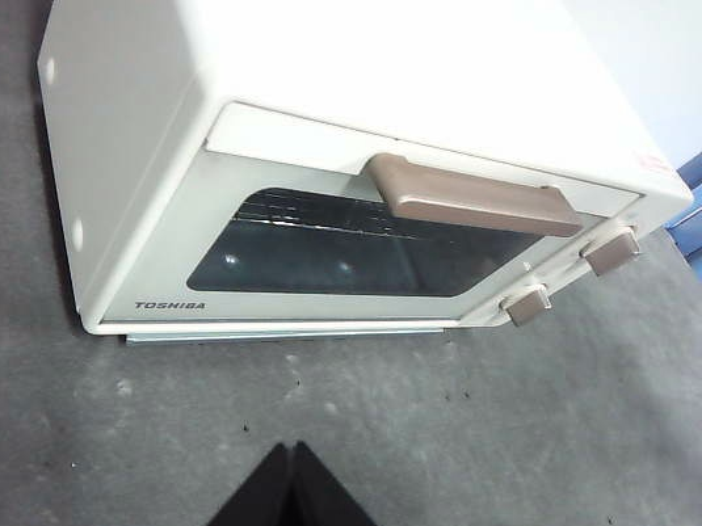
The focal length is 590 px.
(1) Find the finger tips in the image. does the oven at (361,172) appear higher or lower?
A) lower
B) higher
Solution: B
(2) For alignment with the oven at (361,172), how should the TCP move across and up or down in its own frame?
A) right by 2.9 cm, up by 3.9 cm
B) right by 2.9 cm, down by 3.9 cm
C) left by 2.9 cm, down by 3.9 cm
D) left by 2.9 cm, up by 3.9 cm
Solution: A
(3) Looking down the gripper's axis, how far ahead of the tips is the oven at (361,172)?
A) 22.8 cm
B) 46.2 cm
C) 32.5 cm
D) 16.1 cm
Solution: D
